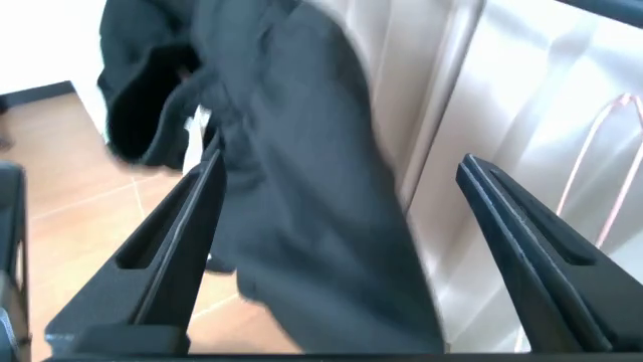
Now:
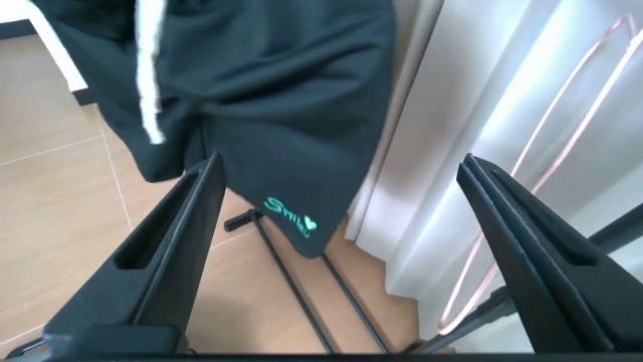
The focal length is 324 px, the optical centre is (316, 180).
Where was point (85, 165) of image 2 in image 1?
[118, 213]
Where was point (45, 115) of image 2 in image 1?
[82, 166]
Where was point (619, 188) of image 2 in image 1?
out of view
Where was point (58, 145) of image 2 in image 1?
[93, 195]
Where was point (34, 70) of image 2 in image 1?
[73, 125]
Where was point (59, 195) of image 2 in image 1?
[94, 244]
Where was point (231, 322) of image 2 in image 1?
out of view
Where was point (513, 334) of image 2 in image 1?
out of view
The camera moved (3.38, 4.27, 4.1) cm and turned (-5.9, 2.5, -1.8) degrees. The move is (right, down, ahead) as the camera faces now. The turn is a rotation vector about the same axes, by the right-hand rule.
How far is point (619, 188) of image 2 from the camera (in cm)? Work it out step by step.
Same point in image 1: out of view, so can't triangulate
Estimated depth ≈ 48.6 cm
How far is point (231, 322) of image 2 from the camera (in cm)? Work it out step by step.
Same point in image 1: out of view, so can't triangulate
Estimated depth ≈ 114.5 cm
